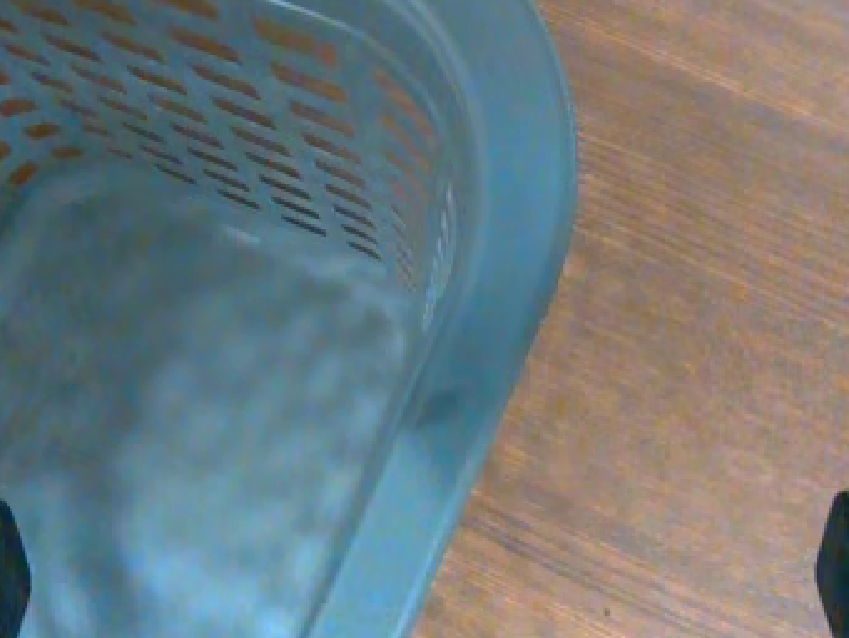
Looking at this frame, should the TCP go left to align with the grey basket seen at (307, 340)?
yes
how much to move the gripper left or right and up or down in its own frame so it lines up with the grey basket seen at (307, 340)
6.0 cm left and 14.2 cm down
